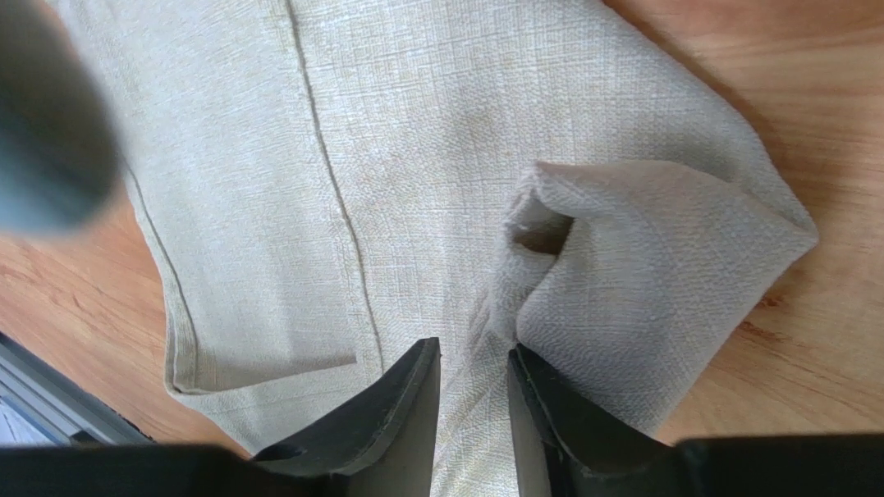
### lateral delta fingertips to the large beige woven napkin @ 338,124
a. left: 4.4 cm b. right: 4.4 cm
a

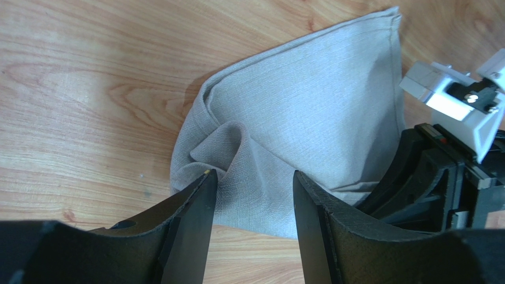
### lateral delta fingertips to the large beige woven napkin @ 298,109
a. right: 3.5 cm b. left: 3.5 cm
a

